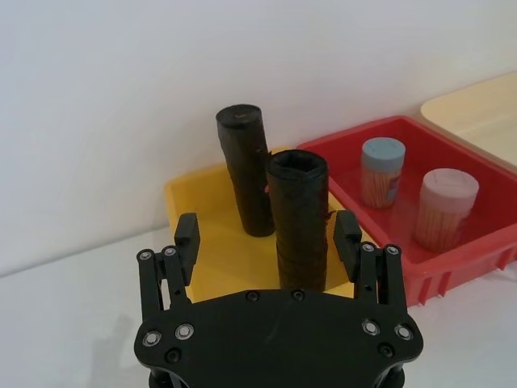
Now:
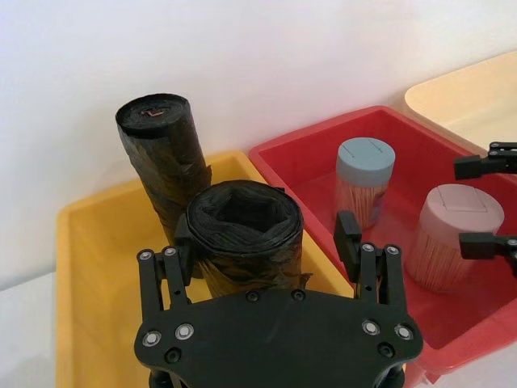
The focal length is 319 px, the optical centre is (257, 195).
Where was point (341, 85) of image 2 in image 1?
[368, 99]
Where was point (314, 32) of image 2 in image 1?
[346, 61]
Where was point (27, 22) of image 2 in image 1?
[169, 62]
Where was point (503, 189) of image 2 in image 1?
[490, 175]
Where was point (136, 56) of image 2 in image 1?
[225, 80]
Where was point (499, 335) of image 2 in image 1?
[460, 257]
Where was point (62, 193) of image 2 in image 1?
[168, 171]
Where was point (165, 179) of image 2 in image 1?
[245, 156]
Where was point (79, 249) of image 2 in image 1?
[178, 209]
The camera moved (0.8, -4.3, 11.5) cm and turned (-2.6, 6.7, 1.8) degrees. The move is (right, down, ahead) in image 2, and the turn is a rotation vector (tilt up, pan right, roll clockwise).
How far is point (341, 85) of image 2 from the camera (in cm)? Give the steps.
In image 1: (368, 99)
Lens distortion: small
With the camera's turn undone = (368, 99) rotated by (2.6, -6.7, -1.8) degrees = (326, 84)
Disparity in x = 326 - 341 = -15 px
Pixels from centre = 326 - 257 = 69 px
Depth = (focal length · move right - pixels from centre · move ahead) / disparity = (319 · 0.8 - 69 · 11.5) / (-15) = (255.2 - 793.5) / (-15) = -538.3 / (-15) = 35.9 cm
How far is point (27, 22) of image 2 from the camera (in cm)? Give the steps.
In image 1: (169, 62)
Lens distortion: small
With the camera's turn undone = (169, 62) rotated by (2.6, -6.7, -1.8) degrees = (120, 42)
Disparity in x = 120 - 27 = 93 px
Pixels from centre = 120 - 257 = -137 px
Depth = (focal length · move right - pixels from centre · move ahead) / disparity = (319 · 0.8 - (-137) · 11.5) / 93 = (255.2 - (-1575.5)) / 93 = 1830.7 / 93 = 19.7 cm
